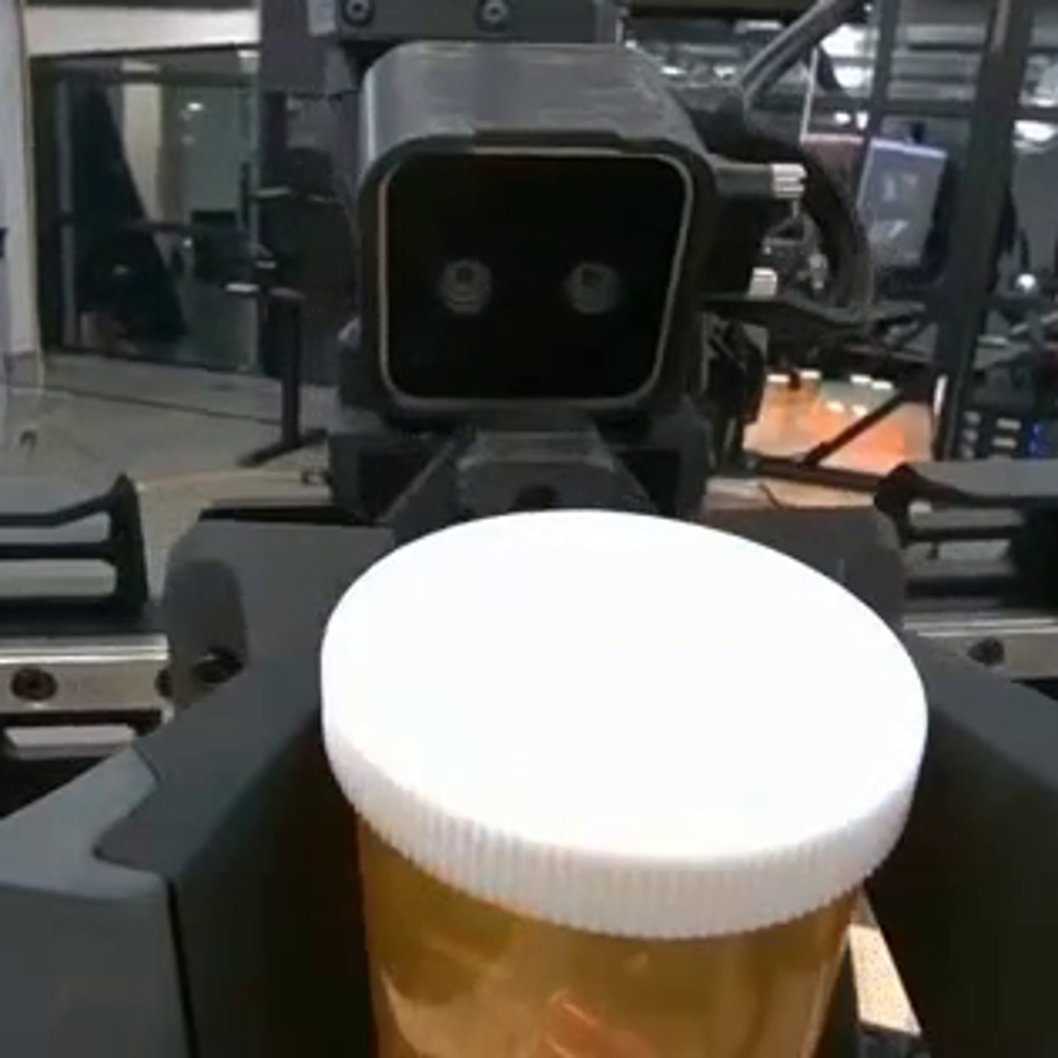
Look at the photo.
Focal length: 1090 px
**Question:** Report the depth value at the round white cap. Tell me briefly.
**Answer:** The z-distance from the camera to the round white cap is 7.5 cm.

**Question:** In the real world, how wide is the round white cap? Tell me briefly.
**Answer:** The round white cap has a width of 4.2 cm.

